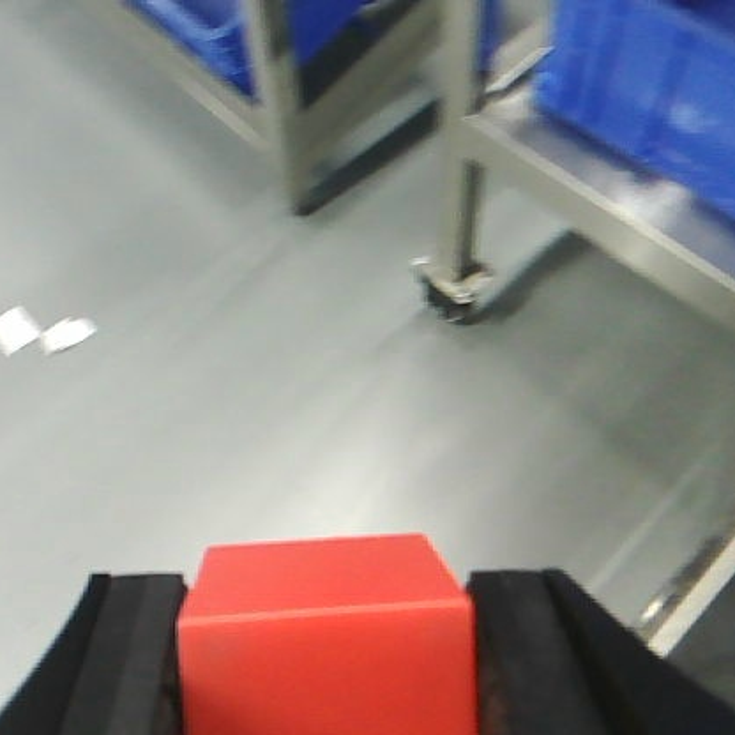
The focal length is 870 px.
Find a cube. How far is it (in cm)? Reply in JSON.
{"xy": [334, 707], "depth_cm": 11.0}
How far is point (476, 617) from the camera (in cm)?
11.0
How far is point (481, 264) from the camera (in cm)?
123.0
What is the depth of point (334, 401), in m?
1.24
